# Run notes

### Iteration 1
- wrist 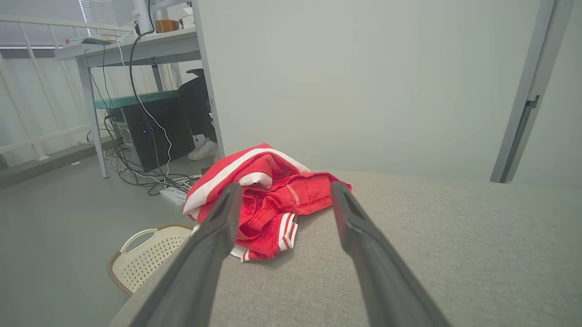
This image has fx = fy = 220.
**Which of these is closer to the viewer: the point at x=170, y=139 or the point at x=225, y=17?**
the point at x=225, y=17

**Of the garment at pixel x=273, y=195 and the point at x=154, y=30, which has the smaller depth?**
the garment at pixel x=273, y=195

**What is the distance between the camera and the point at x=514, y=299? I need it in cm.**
20.2 cm


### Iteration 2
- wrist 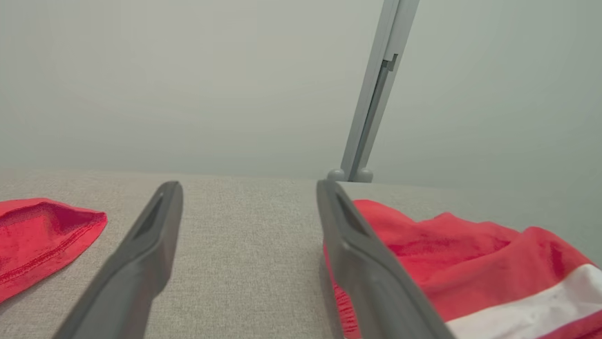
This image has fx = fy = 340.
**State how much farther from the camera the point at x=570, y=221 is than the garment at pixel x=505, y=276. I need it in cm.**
23.9 cm

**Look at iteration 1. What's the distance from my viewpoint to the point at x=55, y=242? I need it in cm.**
108.7 cm

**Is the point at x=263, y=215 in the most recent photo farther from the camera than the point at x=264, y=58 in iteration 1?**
nope


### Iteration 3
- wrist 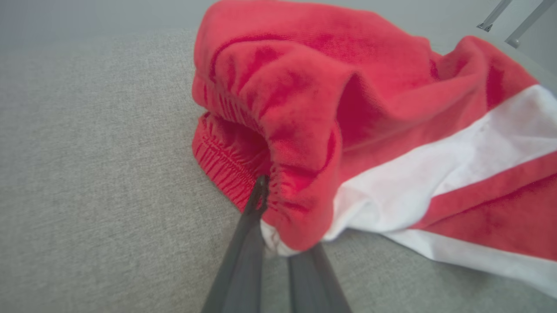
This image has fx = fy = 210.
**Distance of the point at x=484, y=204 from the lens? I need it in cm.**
10.7 cm

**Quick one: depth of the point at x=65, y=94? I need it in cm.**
15.1 cm

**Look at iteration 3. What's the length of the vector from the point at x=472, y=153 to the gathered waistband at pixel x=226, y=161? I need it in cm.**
13.7 cm

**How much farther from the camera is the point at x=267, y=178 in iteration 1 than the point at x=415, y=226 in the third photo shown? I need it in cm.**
20.5 cm

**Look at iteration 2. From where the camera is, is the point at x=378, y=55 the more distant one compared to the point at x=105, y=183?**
yep

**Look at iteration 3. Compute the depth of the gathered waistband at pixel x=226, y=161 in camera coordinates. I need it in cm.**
11.2 cm

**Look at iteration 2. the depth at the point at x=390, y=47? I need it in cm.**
68.2 cm

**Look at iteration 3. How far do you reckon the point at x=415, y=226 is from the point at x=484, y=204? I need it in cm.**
3.6 cm

